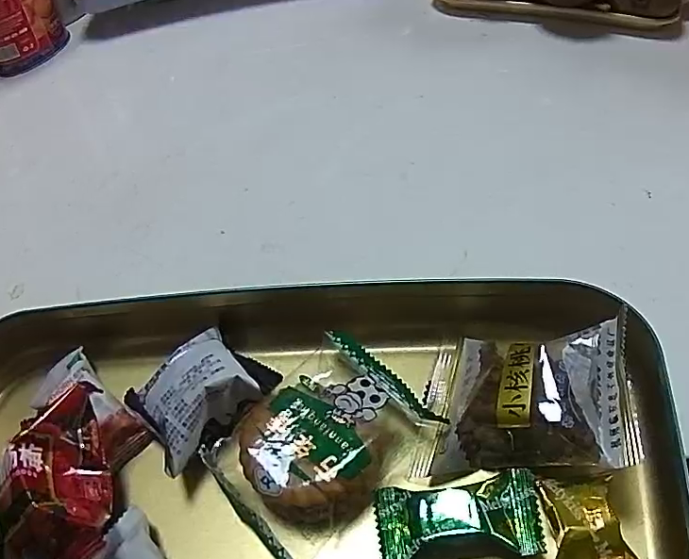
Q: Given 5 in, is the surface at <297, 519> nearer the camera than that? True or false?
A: false
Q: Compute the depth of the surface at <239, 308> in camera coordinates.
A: approximately 11.6 in
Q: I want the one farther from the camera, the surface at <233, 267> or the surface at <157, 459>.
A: the surface at <233, 267>
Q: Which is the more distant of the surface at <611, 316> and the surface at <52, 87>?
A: the surface at <52, 87>
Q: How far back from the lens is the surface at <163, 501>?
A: approximately 10.5 in
